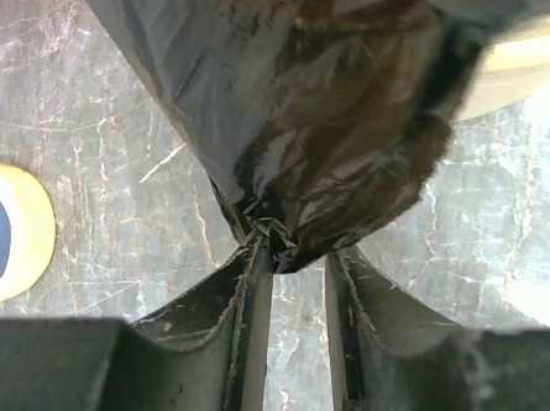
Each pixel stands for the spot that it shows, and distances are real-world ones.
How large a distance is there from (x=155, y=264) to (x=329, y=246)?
26.3 centimetres

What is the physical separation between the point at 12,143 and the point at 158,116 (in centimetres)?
13.3

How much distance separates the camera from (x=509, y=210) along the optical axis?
0.300 m

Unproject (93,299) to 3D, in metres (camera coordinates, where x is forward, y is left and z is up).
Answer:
(0.388, 0.140, -0.072)

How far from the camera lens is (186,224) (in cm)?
36.3

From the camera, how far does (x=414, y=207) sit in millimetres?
316

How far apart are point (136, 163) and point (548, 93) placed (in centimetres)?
29.1

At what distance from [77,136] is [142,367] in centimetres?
37.4

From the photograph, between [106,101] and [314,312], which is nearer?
[314,312]

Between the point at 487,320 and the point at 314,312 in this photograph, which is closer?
the point at 487,320

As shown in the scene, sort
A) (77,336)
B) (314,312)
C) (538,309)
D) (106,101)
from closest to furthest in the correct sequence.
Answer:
(77,336) → (538,309) → (314,312) → (106,101)

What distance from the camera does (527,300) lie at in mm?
299

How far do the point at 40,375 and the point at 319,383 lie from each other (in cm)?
32.6

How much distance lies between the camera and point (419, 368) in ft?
0.171

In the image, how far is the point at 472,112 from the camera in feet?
0.983

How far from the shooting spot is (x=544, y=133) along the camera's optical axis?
292 millimetres

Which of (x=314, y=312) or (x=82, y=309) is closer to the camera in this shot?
(x=314, y=312)

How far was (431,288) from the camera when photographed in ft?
1.035

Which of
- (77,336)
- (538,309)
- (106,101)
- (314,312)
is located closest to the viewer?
(77,336)

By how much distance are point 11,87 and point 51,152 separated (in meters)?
0.067

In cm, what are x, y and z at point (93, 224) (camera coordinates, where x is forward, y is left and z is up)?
(38.5, 14.0, -1.4)

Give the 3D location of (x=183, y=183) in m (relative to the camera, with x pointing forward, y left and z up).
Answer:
(0.362, 0.067, 0.017)

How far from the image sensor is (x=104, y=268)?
1.260 ft
